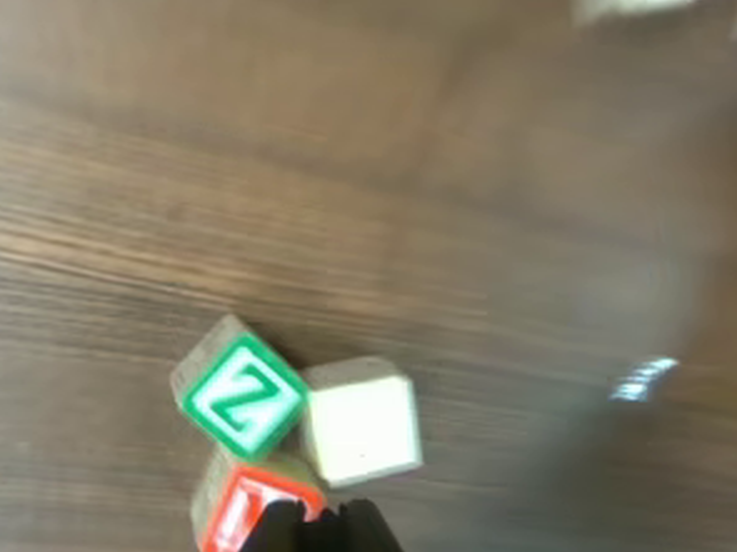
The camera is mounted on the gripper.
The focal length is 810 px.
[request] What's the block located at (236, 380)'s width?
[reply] Around 1.4 inches across.
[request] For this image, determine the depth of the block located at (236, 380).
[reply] Roughly 9.4 inches from the viewpoint.
